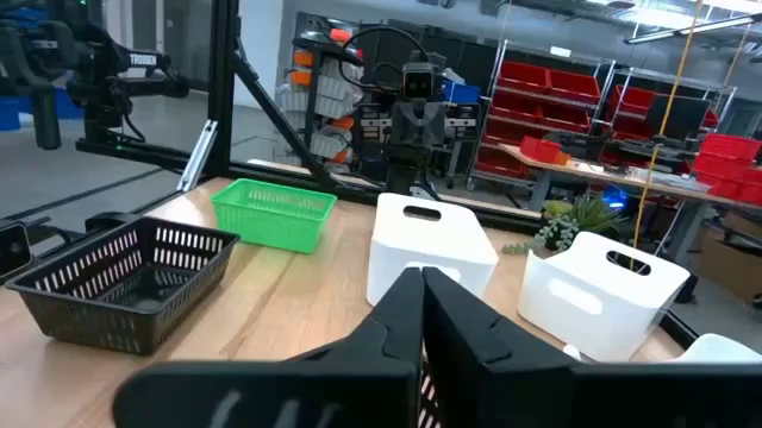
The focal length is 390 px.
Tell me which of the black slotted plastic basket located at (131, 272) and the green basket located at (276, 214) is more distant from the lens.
the green basket
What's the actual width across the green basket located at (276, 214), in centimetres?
about 14.1 centimetres
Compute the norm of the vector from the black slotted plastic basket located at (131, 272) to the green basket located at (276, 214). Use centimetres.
about 16.5 centimetres
